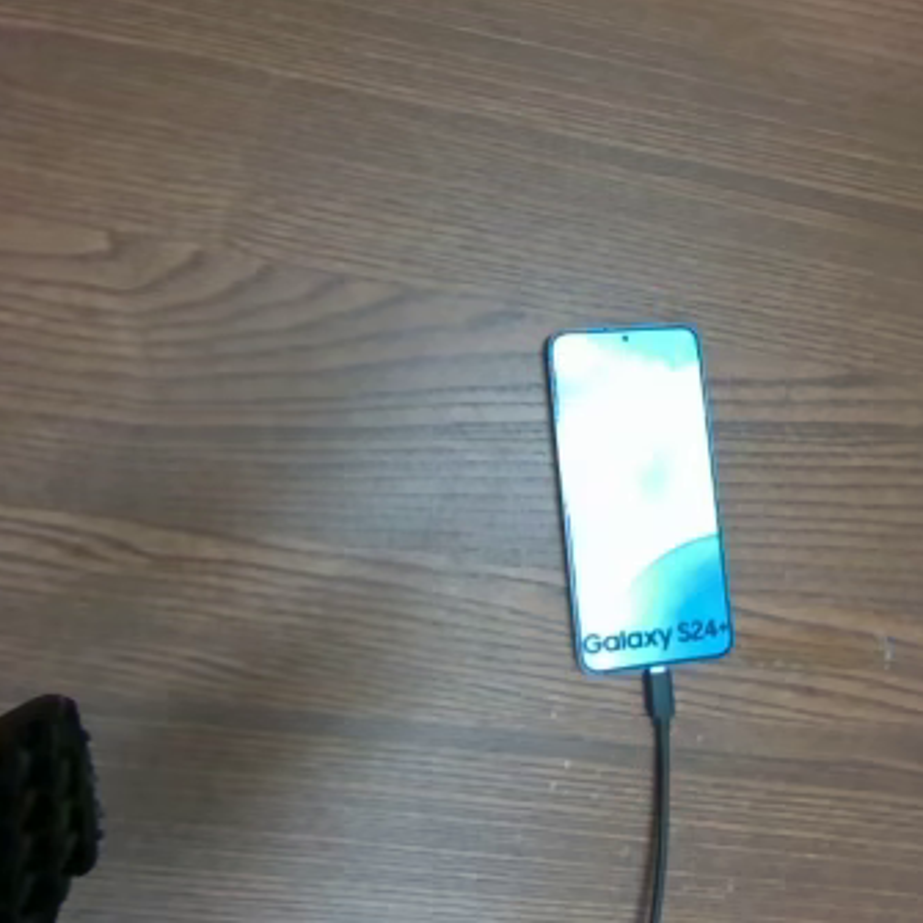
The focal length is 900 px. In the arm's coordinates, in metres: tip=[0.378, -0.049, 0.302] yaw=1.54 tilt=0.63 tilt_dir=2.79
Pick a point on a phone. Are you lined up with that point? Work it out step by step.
Phone: pixel (621, 370)
Spot straight below the gripper: (357, 599)
Error right in the picture ≈ 0.117 m
Error up in the picture ≈ 0.107 m
Picture right, in the arm's axes = (cos(yaw), sin(yaw)) = (cos(1.54), sin(1.54)) = (0.031, 1.000)
Picture up, in the arm's axes = (-sin(yaw), cos(yaw)) = (-1.000, 0.031)
Move = error right × picture right + error up × picture up = 0.117 × (0.031, 1.000) + 0.107 × (-1.000, 0.031) = (-0.103, 0.120) m
Target = tip + move = (0.378, -0.049) + (-0.103, 0.120) = (0.275, 0.071) m
Length of the move = √((-0.103)² + 0.120²) = 0.158 m
Lined up (within 0.02 m)? 0.158 ≥ 0.02, so no
